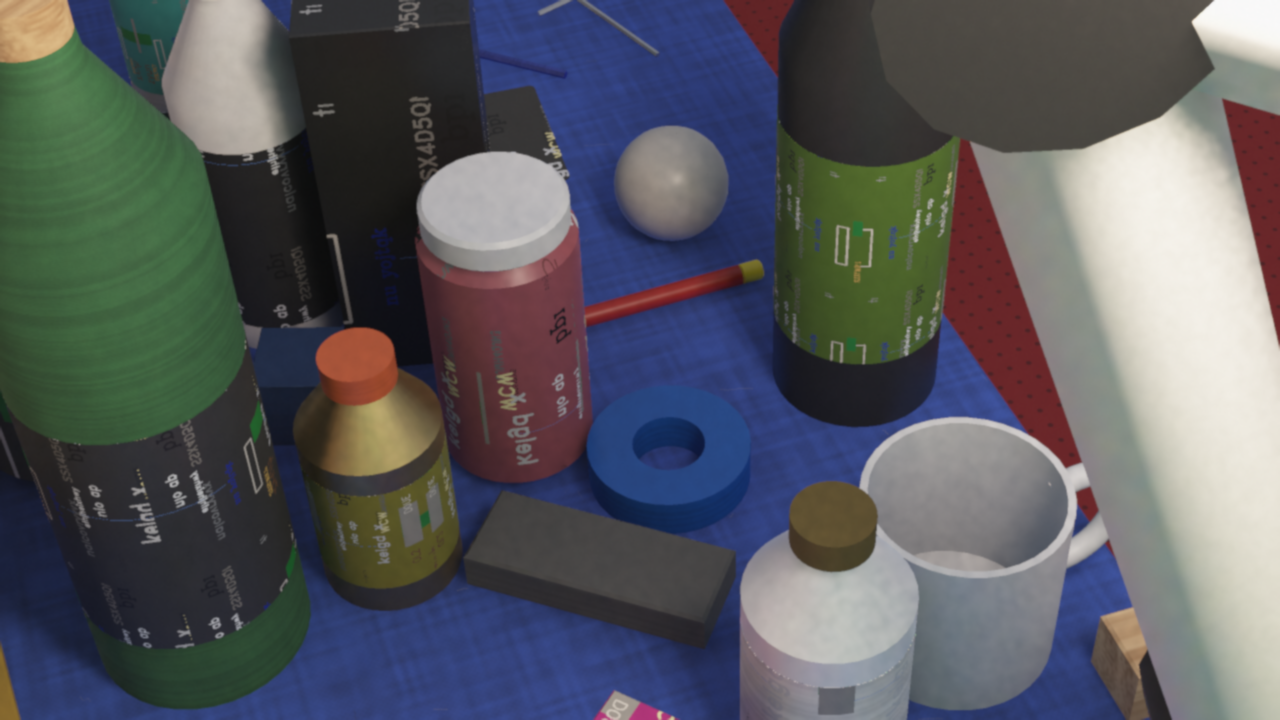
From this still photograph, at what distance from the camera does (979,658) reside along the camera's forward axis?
2.442 feet

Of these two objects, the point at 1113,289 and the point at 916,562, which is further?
the point at 916,562

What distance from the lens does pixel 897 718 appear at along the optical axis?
2.333 feet

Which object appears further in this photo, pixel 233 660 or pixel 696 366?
pixel 696 366

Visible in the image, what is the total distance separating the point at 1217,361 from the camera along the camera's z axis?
1.437 feet

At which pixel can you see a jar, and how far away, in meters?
(505, 315), 0.785 meters

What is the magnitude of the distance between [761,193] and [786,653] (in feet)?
1.243

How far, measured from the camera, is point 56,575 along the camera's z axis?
2.734ft

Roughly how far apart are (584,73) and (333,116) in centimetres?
29.0

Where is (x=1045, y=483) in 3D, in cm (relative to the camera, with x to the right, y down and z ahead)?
(15.9, 4.8, 76.1)

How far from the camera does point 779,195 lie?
0.822 m

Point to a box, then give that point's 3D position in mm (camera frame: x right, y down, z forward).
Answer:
(385, 141), at (-108, -93, 825)

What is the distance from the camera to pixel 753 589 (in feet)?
2.245

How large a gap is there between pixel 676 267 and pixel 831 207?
179 mm

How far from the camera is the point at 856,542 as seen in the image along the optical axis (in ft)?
2.137

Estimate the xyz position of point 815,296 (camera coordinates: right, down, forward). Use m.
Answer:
(0.075, -0.027, 0.833)

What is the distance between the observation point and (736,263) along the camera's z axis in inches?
37.89

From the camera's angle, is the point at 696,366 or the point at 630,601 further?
the point at 696,366

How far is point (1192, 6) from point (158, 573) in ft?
1.583
